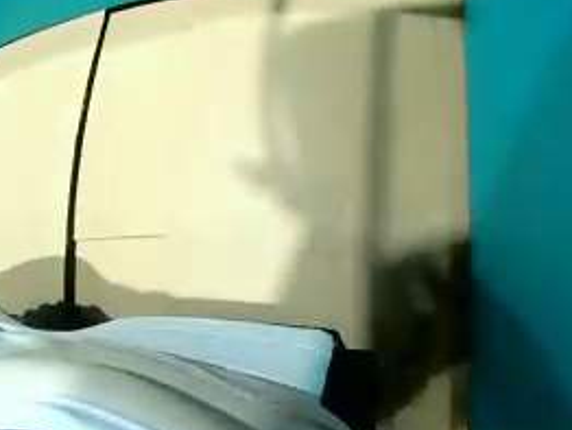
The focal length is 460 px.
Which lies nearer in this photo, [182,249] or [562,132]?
[562,132]

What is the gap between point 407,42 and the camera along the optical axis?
224 millimetres

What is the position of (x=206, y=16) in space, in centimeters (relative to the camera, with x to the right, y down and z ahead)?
(-5.2, -11.5, 25.1)

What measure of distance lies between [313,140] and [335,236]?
1.91 inches

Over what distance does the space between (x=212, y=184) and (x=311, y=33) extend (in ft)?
0.303

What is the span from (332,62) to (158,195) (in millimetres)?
110

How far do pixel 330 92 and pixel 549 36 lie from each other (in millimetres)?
131

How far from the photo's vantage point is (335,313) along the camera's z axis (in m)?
0.208

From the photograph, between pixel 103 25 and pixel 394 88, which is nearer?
pixel 394 88

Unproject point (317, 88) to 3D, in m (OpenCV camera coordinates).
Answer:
(0.013, -0.064, 0.228)

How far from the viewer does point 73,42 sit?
26.8 cm

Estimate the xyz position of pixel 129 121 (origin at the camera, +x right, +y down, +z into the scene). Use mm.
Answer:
(-90, -55, 248)

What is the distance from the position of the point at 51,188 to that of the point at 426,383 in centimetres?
23.5

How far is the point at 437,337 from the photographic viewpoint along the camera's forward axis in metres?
0.197

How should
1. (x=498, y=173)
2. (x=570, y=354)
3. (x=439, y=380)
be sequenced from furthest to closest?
(x=439, y=380)
(x=498, y=173)
(x=570, y=354)

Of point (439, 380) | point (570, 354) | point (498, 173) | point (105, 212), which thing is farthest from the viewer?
point (105, 212)

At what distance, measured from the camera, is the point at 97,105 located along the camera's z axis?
25.6 cm

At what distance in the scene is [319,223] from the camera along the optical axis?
0.710 feet

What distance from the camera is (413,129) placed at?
0.707 ft

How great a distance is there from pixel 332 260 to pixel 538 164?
11.4 cm

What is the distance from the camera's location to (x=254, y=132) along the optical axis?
231 mm

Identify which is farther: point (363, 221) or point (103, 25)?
point (103, 25)

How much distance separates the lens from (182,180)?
0.770 ft
